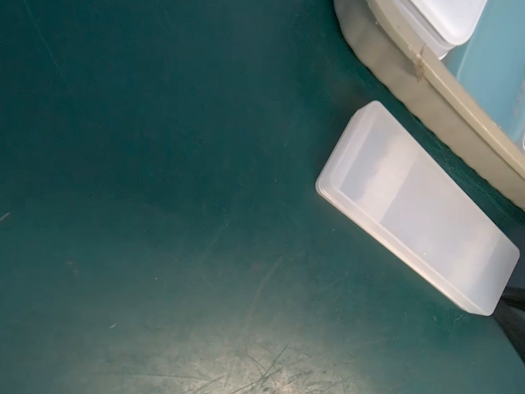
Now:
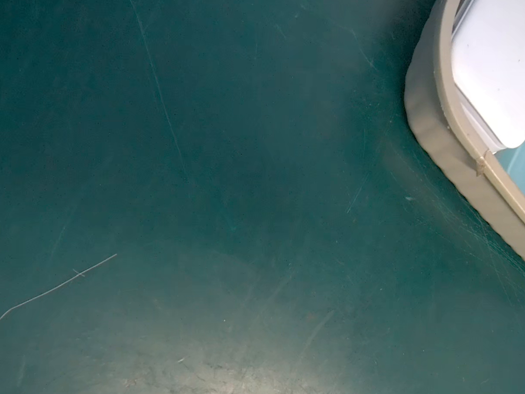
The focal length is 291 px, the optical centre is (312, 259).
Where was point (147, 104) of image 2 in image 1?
[15, 31]
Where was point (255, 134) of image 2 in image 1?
[159, 61]
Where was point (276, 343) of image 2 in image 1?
[220, 297]
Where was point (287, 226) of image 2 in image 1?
[214, 167]
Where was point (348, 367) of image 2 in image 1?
[306, 316]
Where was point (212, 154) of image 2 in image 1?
[110, 89]
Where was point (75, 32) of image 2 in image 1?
out of view
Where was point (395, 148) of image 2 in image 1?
[332, 68]
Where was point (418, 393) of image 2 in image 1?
[388, 337]
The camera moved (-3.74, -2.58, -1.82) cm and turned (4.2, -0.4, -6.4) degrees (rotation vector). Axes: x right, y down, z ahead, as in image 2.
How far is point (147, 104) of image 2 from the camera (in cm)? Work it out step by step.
Match in image 1: (15, 31)
Lens distortion: small, but non-square pixels can throw off triangulation
Depth by eye ≈ 17.4 cm
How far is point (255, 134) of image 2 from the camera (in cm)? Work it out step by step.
Match in image 1: (159, 61)
Lens distortion: small, but non-square pixels can throw off triangulation
Depth by eye ≈ 19.6 cm
